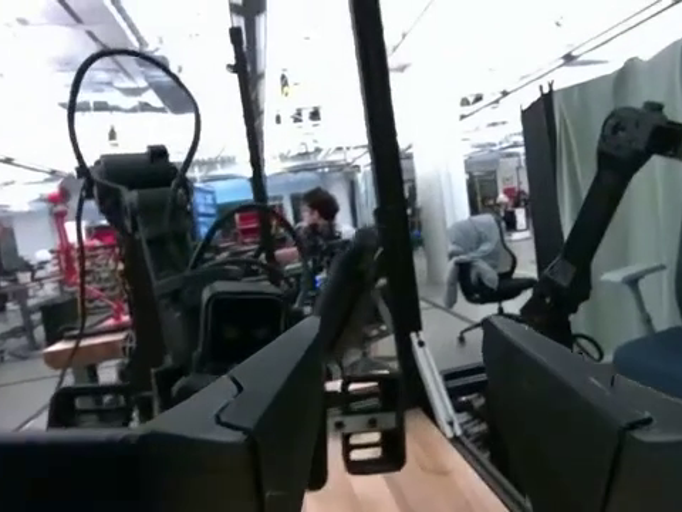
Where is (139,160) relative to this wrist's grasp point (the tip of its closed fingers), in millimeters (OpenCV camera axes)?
(-210, -112, 347)

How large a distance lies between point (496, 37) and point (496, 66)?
30.1cm

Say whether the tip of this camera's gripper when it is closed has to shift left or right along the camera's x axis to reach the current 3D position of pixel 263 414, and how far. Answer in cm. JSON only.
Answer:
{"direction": "left", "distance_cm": 2.7}

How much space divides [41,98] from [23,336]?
8.115 feet

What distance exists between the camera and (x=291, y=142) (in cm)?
472.5

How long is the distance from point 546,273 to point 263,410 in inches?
27.58

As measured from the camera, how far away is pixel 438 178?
453.8 cm

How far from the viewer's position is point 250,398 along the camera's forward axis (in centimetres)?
6.7

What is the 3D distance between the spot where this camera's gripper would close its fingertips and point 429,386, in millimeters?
538

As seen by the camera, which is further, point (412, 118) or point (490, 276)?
point (412, 118)

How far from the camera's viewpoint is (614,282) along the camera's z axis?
1550 mm

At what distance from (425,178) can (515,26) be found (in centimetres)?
158.7

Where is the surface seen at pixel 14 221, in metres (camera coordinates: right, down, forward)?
(-3.445, -0.368, 5.057)

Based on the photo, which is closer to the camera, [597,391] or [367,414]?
[597,391]

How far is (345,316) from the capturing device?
0.27 m

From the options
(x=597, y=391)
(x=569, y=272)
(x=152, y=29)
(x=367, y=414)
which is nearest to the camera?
(x=597, y=391)

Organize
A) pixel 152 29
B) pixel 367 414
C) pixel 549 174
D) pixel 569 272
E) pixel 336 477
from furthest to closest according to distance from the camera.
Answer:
pixel 152 29, pixel 549 174, pixel 569 272, pixel 336 477, pixel 367 414

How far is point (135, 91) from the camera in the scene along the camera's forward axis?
4755mm

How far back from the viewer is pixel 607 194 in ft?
2.03

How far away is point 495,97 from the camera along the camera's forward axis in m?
4.67

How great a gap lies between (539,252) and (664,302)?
4.256ft

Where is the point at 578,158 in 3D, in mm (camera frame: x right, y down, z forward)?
(1390, -568, 2596)

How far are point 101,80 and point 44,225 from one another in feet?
5.55

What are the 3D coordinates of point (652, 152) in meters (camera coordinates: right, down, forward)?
(0.384, -0.127, 0.541)

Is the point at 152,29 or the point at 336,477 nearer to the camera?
the point at 336,477

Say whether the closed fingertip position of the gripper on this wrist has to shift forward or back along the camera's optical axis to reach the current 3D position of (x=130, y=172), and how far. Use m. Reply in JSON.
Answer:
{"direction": "forward", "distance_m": 0.340}

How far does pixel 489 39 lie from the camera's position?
4.16m
